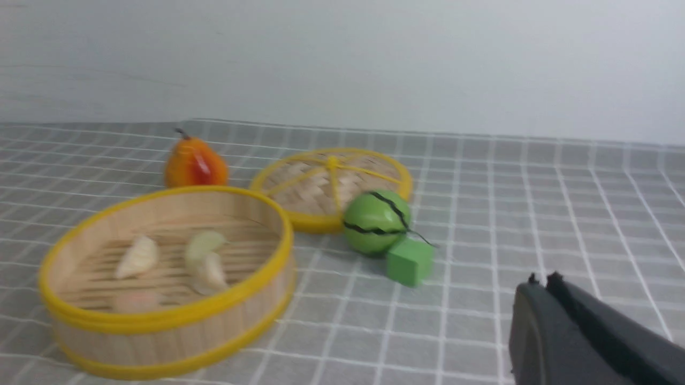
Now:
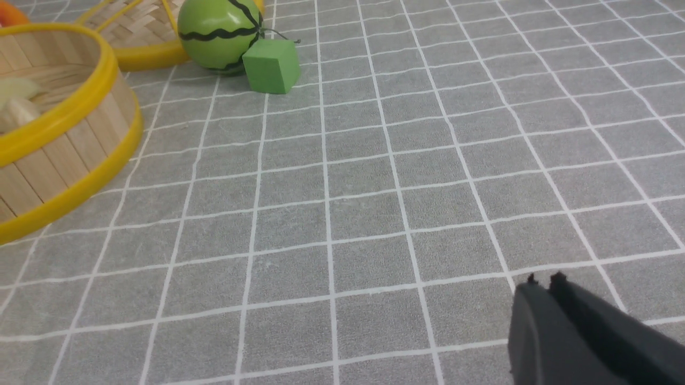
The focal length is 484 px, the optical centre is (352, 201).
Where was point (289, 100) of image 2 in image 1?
[416, 295]
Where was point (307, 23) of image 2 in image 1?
[444, 218]
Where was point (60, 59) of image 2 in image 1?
[244, 216]
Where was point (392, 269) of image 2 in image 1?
out of view
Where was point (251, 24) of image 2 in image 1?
[402, 226]
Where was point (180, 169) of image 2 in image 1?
[315, 342]
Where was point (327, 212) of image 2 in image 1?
out of view
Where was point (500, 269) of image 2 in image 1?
out of view
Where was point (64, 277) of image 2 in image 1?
out of view
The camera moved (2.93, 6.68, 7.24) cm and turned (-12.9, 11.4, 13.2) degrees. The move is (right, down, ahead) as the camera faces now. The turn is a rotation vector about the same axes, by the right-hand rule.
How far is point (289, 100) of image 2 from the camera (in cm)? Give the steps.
Match in image 1: (416, 295)
Lens distortion: small
With the camera's turn undone = (416, 295) rotated by (12.9, -11.4, -13.2) degrees = (326, 179)
Parallax in y = 179 - 100 = 79 px
Pixels from centre = 179 - 201 = -22 px
Depth = (focal length * move down - pixels from centre * move ahead) / parallax = (484 * 6.68 - (-22) * 7.24) / 79 = (3233.12 - (-159.28)) / 79 = 3392.4 / 79 = 42.9 cm
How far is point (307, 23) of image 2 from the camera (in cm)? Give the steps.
Match in image 1: (444, 218)
Lens distortion: small
With the camera's turn undone = (444, 218) rotated by (12.9, -11.4, -13.2) degrees = (337, 99)
Parallax in y = 99 - 23 = 76 px
Pixels from centre = 99 - 201 = -102 px
Depth = (focal length * move down - pixels from centre * move ahead) / parallax = (484 * 6.68 - (-102) * 7.24) / 76 = (3233.12 - (-738.48)) / 76 = 3971.6 / 76 = 52.3 cm
